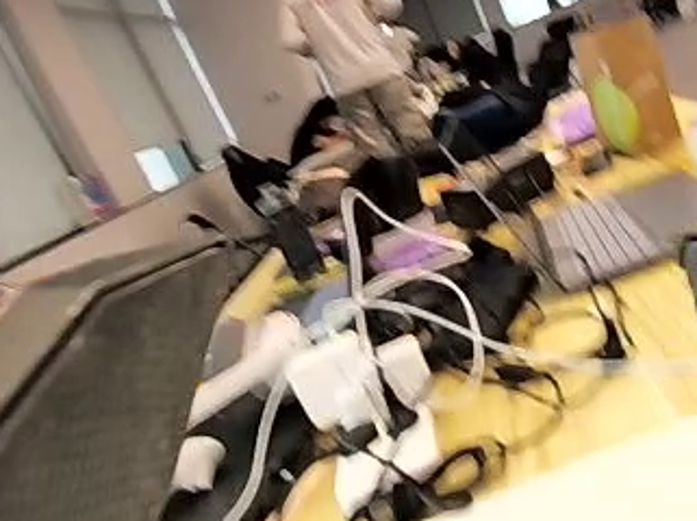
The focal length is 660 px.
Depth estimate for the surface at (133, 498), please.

Estimated at 3.2 in.

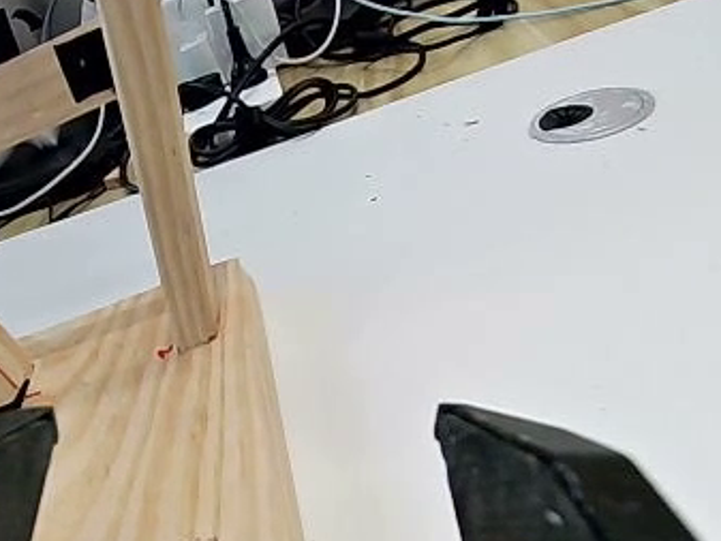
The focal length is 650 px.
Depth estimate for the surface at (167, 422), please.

Estimated at 8.6 in.

